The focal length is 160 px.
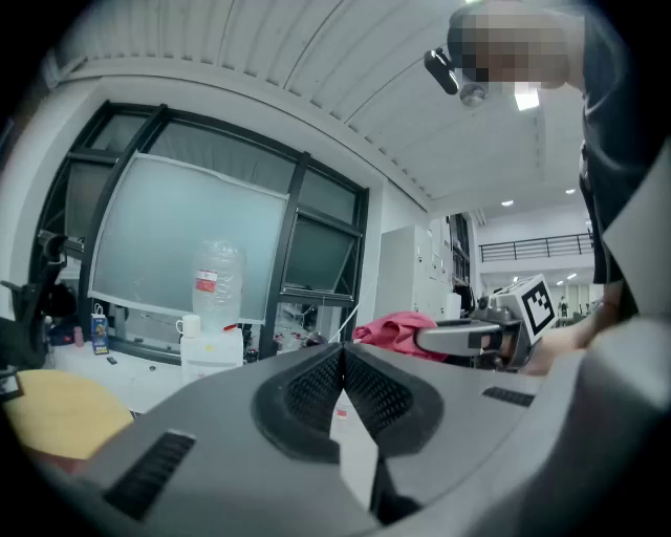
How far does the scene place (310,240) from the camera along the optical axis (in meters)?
1.71

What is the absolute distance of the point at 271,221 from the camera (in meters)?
1.40

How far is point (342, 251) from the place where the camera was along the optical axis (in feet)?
6.44

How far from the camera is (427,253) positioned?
1440 mm

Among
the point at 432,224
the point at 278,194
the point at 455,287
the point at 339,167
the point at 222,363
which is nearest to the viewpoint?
the point at 222,363

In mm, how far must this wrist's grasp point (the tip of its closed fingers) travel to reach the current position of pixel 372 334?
90

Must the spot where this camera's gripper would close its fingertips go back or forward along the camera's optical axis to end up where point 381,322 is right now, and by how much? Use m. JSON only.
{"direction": "forward", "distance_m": 0.087}

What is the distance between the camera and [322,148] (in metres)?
1.49

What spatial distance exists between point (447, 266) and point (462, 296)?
2.20m

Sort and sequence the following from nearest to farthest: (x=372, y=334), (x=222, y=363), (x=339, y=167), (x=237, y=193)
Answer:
(x=372, y=334) < (x=222, y=363) < (x=237, y=193) < (x=339, y=167)

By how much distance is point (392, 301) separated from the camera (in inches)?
55.89

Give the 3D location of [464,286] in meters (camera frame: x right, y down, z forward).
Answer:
(2.959, 0.452, 3.133)

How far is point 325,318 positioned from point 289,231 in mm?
1236

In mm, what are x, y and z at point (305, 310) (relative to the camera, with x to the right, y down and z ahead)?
(-432, 564, 1990)

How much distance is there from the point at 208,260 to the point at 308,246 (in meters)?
1.13

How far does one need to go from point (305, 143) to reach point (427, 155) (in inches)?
58.91

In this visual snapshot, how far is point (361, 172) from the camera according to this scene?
5.920ft

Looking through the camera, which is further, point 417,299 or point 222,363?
point 417,299

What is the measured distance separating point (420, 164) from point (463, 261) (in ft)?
15.32

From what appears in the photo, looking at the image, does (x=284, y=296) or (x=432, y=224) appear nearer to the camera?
(x=284, y=296)

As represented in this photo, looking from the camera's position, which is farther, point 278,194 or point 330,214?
point 330,214

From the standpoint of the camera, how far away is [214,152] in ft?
3.65

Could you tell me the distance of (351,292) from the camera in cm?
183.8

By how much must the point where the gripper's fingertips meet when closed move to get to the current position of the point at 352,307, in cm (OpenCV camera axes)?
(15.4, 41.7, 169.9)

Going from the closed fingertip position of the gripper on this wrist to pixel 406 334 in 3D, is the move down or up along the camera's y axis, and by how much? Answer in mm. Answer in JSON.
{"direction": "down", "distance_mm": 26}

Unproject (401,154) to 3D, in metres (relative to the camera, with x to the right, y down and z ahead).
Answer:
(0.802, -1.462, 1.714)

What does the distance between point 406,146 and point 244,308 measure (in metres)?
2.48
